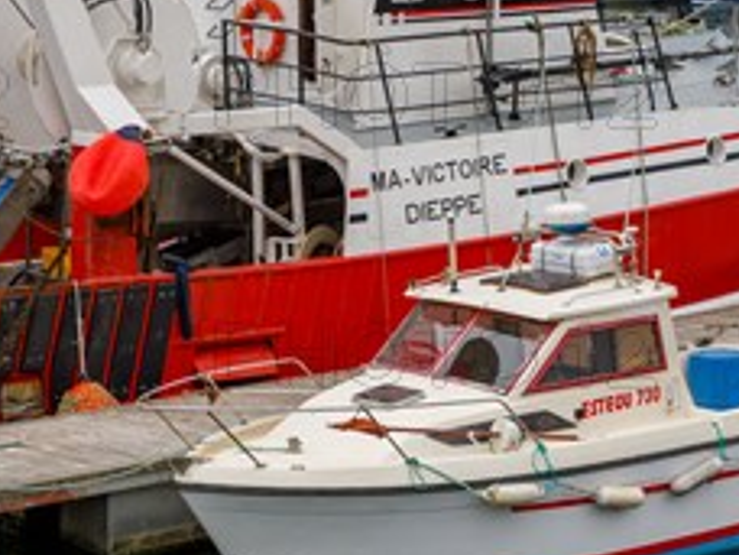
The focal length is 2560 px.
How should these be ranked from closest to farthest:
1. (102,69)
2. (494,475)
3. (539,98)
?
1. (494,475)
2. (102,69)
3. (539,98)

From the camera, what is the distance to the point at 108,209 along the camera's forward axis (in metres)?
20.5

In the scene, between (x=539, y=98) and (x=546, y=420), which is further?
(x=539, y=98)

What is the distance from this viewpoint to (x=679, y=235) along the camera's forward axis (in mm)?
25311

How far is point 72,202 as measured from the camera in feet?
69.4

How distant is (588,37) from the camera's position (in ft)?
83.4

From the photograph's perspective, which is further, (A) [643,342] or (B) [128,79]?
(B) [128,79]

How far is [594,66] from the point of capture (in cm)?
2532

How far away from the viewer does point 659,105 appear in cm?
2619

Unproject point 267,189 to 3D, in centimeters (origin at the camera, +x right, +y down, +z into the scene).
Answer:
(-95, -82, 2402)

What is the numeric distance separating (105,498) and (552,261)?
12.5 feet

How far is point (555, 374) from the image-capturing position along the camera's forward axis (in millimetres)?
18646

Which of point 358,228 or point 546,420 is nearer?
point 546,420

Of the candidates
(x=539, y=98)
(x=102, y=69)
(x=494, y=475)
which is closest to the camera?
(x=494, y=475)

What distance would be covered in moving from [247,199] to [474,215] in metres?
2.27

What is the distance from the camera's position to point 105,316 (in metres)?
21.6

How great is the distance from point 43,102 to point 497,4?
17.2ft

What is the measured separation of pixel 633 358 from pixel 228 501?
10.8ft

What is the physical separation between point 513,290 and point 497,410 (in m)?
1.09

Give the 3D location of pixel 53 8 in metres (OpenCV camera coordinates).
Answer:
(-2.59, -2.21, 21.14)

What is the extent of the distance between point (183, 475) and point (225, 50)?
6455 millimetres

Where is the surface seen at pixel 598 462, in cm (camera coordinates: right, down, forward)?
(165, 133, 1843)

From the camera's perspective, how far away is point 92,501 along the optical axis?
64.0 feet
